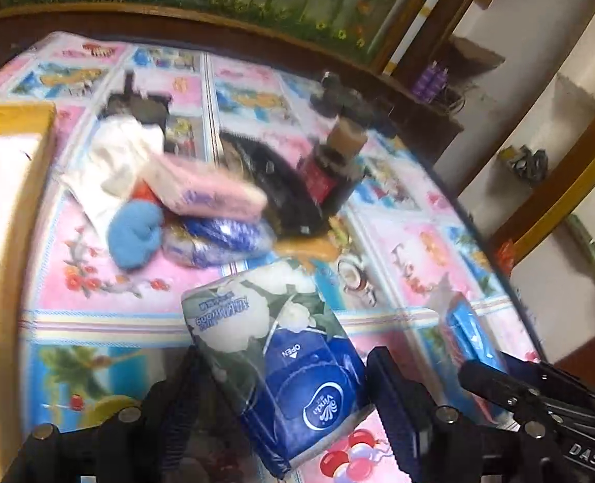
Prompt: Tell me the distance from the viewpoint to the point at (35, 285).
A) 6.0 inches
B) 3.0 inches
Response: A

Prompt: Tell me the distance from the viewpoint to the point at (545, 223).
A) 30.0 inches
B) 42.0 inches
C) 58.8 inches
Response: B

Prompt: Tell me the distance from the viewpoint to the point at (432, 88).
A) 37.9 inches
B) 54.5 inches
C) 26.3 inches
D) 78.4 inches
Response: B

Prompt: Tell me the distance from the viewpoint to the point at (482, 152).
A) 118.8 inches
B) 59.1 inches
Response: B

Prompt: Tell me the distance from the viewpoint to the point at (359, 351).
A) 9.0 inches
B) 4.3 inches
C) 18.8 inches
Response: A

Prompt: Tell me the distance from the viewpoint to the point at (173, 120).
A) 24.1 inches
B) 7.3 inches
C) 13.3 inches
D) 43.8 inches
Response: C

